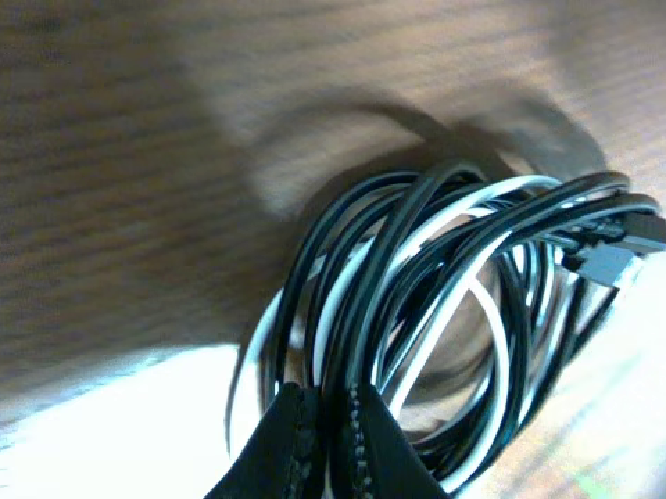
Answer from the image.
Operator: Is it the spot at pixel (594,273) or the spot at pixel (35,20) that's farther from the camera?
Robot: The spot at pixel (594,273)
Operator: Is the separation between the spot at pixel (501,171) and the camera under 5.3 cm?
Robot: No
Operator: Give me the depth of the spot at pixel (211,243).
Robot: About 9.5 cm
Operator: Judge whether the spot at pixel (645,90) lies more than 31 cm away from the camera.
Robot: No
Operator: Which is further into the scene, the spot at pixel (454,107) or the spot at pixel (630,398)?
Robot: The spot at pixel (630,398)
